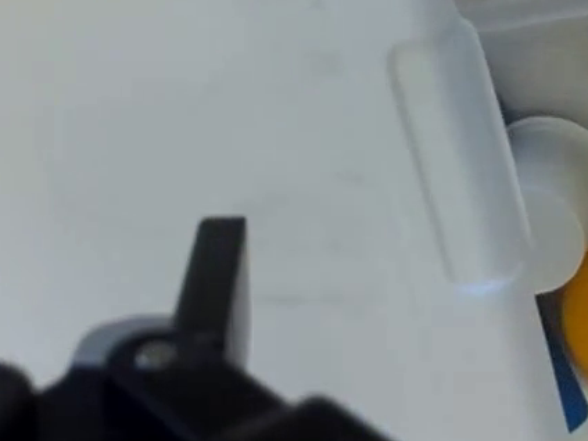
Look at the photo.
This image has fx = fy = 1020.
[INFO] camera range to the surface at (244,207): 9.9 inches
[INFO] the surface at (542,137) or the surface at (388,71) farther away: The surface at (542,137)
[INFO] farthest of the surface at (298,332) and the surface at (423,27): The surface at (298,332)
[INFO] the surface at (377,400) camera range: 10.0 inches
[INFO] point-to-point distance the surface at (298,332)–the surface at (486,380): 1.9 inches
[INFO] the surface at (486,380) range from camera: 9.5 inches
